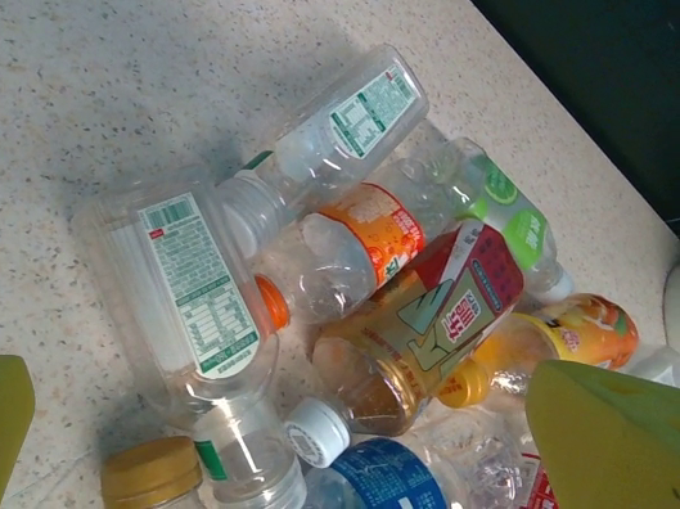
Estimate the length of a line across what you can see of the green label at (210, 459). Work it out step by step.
Real span ≈ 1.9 cm
Endpoints: (201, 441), (221, 480)
Span in pixels = √((221 − 201)² + (480 − 441)²) = 44 px
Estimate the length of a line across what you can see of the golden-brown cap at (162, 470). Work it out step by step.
Real span ≈ 3.8 cm
Endpoints: (102, 488), (197, 461)
Span in pixels = √((197 − 102)² + (488 − 461)²) = 99 px
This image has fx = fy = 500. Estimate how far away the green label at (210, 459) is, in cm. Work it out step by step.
Depth = focal length × real span / span in pixels = 500 × 1.9 / 44 = 21.6 cm
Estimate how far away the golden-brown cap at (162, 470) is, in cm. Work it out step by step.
Depth = focal length × real span / span in pixels = 500 × 3.8 / 99 = 19.2 cm
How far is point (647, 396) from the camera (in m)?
0.073
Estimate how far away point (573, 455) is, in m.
0.079
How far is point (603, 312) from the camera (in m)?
0.385
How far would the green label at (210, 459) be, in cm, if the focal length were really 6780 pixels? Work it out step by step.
Depth = focal length × real span / span in pixels = 6780 × 1.9 / 44 = 292.8 cm
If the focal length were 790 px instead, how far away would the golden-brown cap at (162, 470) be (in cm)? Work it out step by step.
Depth = focal length × real span / span in pixels = 790 × 3.8 / 99 = 30.3 cm
